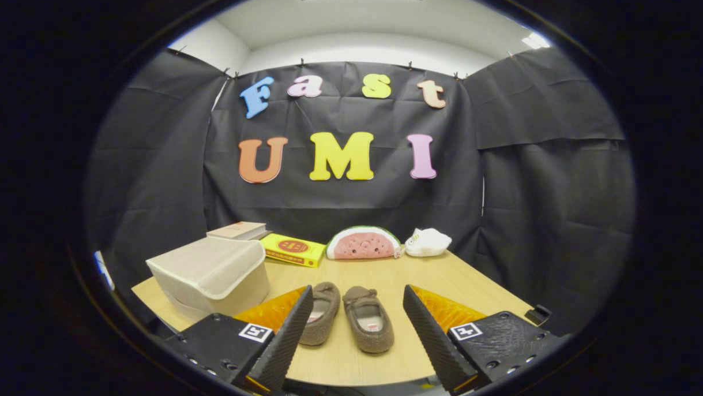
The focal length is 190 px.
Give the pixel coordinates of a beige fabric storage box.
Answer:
[211,275]

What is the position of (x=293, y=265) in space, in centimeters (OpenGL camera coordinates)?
(-22.2, -29.0, -63.7)

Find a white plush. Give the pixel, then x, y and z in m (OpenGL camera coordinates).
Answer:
(427,242), at (0.303, -0.202, -0.682)

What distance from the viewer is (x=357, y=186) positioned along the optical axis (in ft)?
3.42

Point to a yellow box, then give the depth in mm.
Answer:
(292, 249), 687 mm

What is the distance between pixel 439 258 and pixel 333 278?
44.2 centimetres

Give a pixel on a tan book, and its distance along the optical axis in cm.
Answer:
(238, 230), 70.4 cm

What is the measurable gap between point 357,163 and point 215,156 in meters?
1.00

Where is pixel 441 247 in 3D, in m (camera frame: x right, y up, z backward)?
(0.360, -0.229, -0.662)

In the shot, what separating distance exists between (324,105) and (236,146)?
0.67 m

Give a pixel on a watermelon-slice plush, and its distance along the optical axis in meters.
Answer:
(363, 243), 0.705 meters

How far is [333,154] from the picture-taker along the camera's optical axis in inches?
41.08

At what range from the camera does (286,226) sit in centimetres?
102.5

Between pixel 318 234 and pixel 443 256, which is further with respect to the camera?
pixel 318 234

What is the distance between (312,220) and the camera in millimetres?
1029

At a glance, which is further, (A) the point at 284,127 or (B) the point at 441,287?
(A) the point at 284,127

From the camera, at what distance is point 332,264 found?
67.3 cm

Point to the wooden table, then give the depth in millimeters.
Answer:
(450, 271), 540 millimeters

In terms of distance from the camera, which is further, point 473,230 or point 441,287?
point 473,230

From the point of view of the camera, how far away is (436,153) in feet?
3.32

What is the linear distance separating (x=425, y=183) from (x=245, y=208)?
1105 mm

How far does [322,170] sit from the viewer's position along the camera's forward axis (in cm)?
104.4

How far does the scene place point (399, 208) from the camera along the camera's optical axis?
104.1 cm
